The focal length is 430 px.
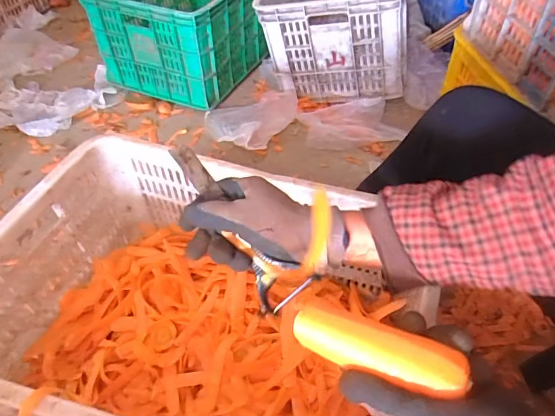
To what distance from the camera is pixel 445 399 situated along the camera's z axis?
0.274 m

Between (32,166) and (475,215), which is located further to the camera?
(32,166)

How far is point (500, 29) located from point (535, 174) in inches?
21.20

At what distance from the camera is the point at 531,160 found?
32.7 centimetres

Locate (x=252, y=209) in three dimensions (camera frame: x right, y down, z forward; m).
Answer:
(-0.021, 0.001, 0.384)

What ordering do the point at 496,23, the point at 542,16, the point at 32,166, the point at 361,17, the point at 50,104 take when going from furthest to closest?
the point at 50,104 > the point at 32,166 > the point at 361,17 > the point at 496,23 > the point at 542,16

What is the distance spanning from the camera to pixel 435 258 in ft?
1.098

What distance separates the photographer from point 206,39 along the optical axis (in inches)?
40.14

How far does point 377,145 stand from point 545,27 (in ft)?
1.487

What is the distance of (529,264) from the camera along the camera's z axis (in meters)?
0.312

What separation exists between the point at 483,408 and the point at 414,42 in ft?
3.594

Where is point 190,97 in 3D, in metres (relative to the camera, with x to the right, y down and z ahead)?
(-0.223, -0.288, 1.117)

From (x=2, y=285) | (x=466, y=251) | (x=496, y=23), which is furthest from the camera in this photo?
(x=496, y=23)

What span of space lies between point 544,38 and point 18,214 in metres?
0.793

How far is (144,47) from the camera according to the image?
1.060 meters

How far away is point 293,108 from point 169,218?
0.478 metres

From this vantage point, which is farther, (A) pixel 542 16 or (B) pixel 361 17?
(B) pixel 361 17

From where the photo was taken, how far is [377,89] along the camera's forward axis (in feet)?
3.461

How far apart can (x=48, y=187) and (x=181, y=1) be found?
3.372 feet

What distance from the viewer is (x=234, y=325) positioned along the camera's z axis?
631 millimetres

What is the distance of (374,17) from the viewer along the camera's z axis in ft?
2.994

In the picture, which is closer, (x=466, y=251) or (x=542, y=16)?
(x=466, y=251)

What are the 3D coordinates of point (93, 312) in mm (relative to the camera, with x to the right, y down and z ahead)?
(-271, 154, 669)
